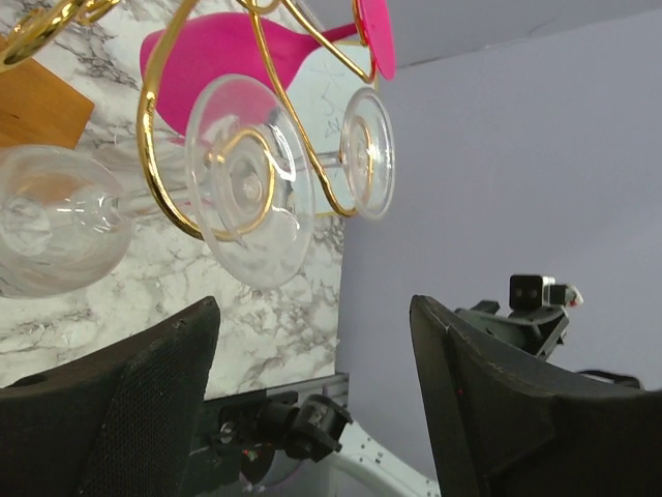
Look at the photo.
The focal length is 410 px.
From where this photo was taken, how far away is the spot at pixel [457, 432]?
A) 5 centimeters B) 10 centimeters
B
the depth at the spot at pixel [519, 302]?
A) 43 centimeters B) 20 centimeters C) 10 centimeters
A
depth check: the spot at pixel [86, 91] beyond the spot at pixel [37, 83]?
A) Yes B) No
A
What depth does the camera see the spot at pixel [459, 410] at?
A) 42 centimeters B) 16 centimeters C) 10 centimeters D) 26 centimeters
C
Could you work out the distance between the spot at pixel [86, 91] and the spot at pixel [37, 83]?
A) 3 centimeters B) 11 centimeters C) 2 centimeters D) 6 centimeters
D
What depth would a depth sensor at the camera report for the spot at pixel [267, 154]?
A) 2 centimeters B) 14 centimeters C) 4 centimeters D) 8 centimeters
B
